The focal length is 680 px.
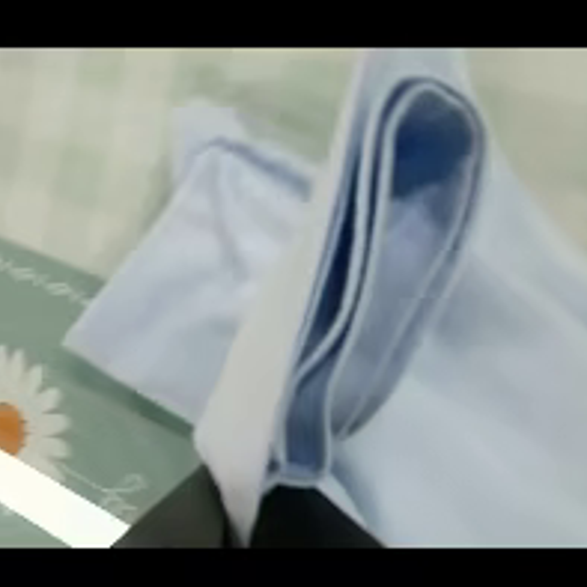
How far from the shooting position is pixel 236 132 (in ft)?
1.273

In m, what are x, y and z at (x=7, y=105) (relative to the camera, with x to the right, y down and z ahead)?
(-0.200, -0.132, 0.473)

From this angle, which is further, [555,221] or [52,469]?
[52,469]

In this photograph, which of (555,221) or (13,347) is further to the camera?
(13,347)

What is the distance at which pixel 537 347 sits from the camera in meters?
0.309

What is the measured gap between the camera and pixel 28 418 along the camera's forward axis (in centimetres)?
46.5

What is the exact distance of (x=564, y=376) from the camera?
305mm

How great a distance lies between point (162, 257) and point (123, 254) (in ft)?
0.132

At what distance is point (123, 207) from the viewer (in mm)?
427

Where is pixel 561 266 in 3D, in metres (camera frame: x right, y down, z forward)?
(0.116, -0.011, 0.309)

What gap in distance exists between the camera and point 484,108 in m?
0.332

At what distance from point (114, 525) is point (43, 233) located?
0.202m

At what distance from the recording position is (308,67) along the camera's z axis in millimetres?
375

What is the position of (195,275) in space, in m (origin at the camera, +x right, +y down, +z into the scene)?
(-0.056, -0.010, 0.388)

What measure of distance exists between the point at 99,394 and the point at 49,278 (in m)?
0.089

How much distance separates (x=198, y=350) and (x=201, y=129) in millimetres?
128

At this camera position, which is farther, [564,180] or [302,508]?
[564,180]

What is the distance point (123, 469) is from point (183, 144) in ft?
0.676

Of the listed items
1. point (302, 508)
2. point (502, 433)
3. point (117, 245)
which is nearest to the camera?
point (302, 508)

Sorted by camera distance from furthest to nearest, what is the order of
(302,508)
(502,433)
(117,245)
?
(117,245) → (502,433) → (302,508)

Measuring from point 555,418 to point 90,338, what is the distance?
0.270 m

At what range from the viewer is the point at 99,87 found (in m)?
0.436

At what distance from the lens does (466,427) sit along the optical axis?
0.320 meters
